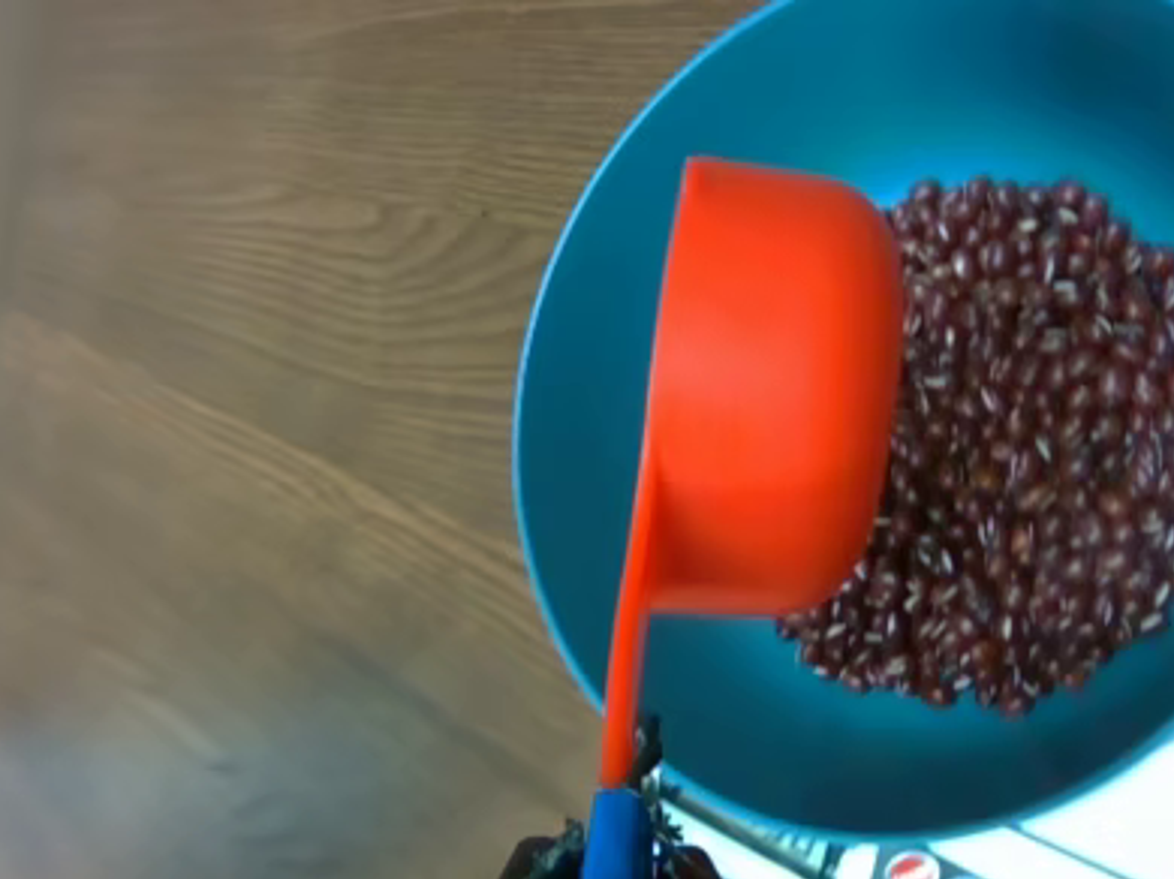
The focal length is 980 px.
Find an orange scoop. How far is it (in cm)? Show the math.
Location: (781, 314)
Opposite edges: (639, 470), (875, 504)
Apparent size = √((875 - 639)² + (504 - 470)²) = 238 px
Physical size ≈ 3.1 cm
Depth = focal length × physical size / apparent size = 980 × 3.1 / 238 = 12.8 cm
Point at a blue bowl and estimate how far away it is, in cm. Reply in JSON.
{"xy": [1121, 94], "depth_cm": 18.6}
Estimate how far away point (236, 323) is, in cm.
52.5
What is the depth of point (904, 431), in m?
0.222
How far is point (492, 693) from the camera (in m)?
0.378
